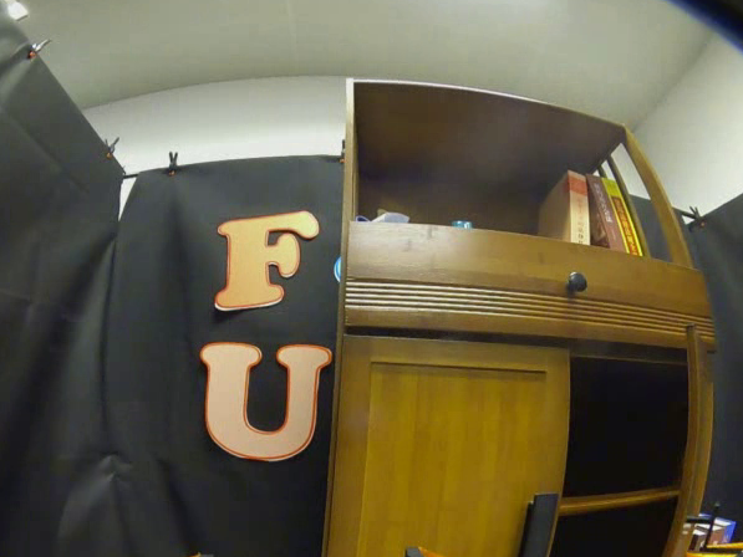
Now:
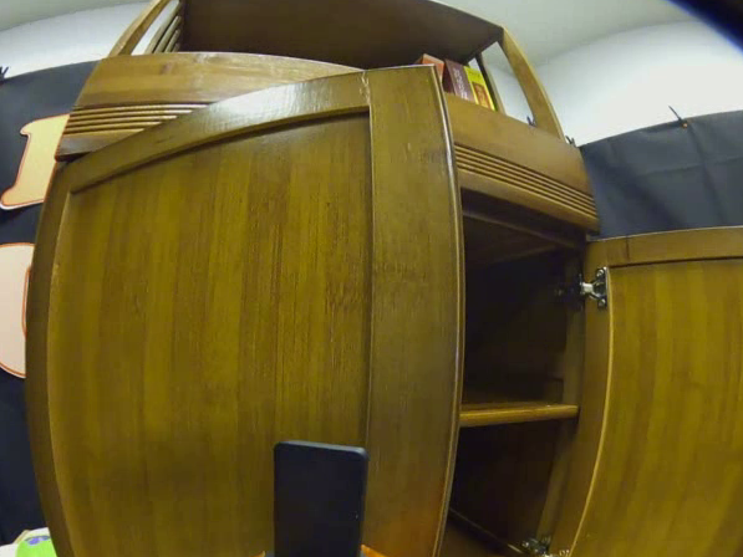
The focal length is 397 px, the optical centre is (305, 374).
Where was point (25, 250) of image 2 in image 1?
[245, 351]
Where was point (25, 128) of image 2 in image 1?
[222, 228]
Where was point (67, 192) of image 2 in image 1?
[362, 357]
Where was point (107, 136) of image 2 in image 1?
[380, 311]
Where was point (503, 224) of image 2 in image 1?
[642, 359]
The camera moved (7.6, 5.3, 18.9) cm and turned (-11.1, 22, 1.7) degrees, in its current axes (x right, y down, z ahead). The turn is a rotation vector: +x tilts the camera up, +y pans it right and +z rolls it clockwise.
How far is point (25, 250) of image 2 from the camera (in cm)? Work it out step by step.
Match in image 1: (245, 351)
Lens distortion: too large to triangulate
Depth ≈ 67.3 cm
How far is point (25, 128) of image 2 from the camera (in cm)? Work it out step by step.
Match in image 1: (222, 228)
Lens distortion: too large to triangulate
Depth ≈ 63.2 cm
